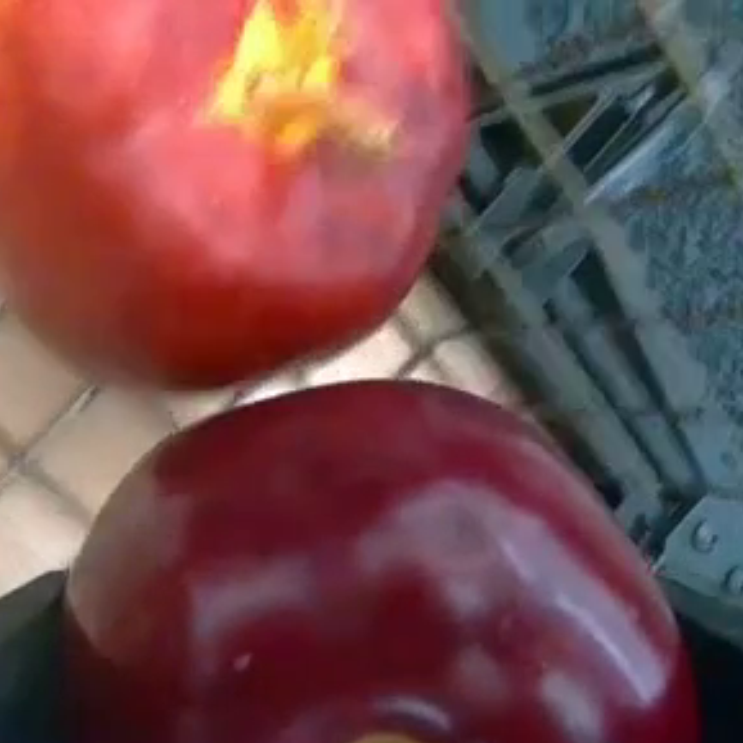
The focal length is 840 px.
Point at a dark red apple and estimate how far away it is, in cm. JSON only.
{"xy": [363, 592], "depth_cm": 7.3}
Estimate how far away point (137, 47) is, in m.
0.092
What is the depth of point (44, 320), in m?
0.115
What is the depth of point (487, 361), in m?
0.209
